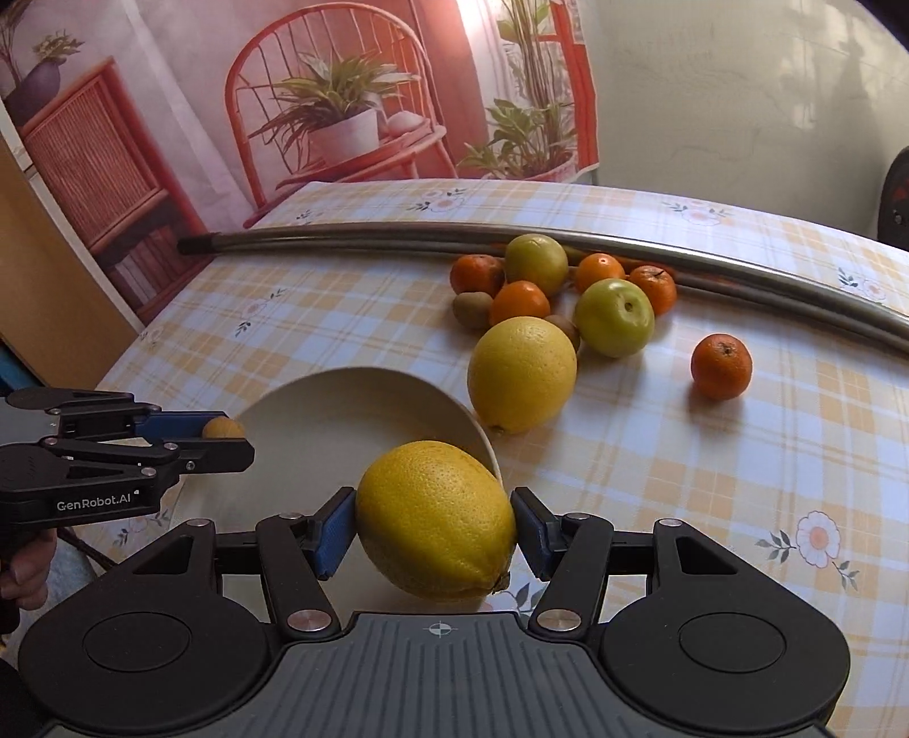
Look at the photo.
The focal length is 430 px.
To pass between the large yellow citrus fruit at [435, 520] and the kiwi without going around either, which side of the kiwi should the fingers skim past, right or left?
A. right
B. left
A
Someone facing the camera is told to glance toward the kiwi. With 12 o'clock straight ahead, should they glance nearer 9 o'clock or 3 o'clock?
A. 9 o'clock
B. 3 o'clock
B
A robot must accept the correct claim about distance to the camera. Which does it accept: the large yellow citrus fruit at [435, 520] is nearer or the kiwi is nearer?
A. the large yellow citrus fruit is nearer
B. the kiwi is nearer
A
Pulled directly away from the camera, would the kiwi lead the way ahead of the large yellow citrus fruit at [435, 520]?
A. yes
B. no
A
